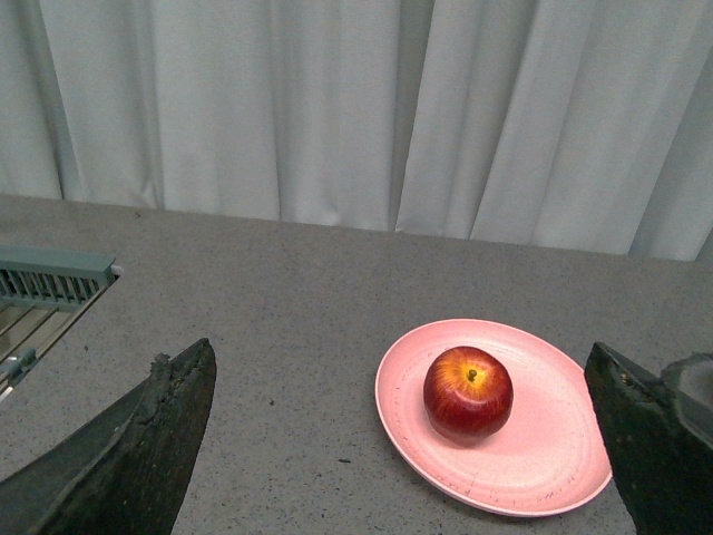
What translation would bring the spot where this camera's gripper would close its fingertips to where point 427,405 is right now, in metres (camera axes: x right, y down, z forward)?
(0.053, 0.098, 0.295)

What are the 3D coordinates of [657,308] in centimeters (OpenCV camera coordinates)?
(42.6, 4.7, 62.2)

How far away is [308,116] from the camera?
0.68m

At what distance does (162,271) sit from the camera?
0.62 meters

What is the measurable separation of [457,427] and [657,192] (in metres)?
0.57

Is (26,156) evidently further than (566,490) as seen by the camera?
Yes

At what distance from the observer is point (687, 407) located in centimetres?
7.6

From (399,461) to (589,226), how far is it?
1.739 feet

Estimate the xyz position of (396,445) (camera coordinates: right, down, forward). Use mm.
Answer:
(34, 144, 374)

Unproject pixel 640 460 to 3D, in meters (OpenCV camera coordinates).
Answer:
(0.053, 0.035, 0.082)

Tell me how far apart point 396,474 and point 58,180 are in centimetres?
78.0

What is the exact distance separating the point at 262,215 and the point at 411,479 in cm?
52.5

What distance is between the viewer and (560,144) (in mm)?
660

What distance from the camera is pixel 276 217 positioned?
771mm

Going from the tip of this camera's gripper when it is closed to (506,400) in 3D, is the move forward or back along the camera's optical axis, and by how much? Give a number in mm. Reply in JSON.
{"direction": "forward", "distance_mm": 276}

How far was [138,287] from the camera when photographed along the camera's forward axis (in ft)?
1.95

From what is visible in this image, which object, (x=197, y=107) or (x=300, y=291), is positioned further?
(x=197, y=107)

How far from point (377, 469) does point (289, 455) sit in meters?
0.08

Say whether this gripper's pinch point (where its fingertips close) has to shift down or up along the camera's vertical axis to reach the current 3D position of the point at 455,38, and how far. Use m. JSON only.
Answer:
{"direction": "up", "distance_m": 0.329}

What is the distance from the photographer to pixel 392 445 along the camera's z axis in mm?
409

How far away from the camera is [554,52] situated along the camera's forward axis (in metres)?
0.58

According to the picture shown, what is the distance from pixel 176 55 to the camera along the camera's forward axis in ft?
2.10

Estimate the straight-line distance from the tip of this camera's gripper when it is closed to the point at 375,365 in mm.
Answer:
400

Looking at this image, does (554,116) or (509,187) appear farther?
(509,187)

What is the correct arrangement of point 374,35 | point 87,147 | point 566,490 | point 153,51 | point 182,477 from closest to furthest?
point 182,477 < point 566,490 < point 374,35 < point 153,51 < point 87,147

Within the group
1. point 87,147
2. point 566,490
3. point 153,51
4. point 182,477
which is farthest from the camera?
point 87,147

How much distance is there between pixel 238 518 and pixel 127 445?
1.079 ft
